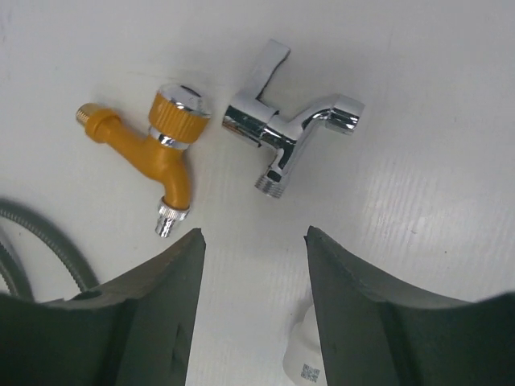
Q1. I need the long dark hose @ (14,277) at the chrome faucet @ (249,118). Do I move it left or right in the picture?
A: left
B: right
A1. B

Q2. Say whether the long dark hose @ (14,277) appears up or down from the chrome faucet @ (249,118) in the image.
A: up
B: down
A2. B

